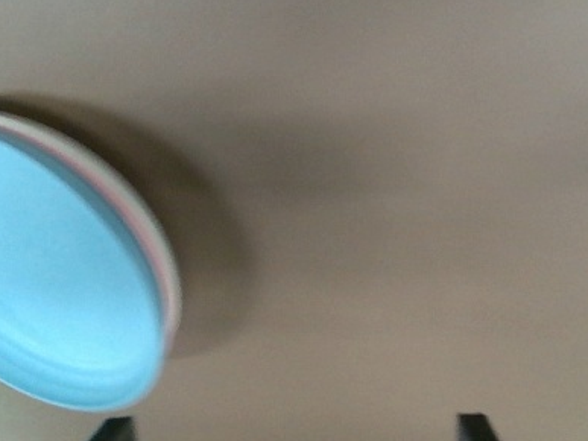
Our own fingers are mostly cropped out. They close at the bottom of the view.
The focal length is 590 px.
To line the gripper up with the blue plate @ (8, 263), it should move 0.194 m to the left and 0.004 m up.
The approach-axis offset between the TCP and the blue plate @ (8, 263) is 0.205 m.
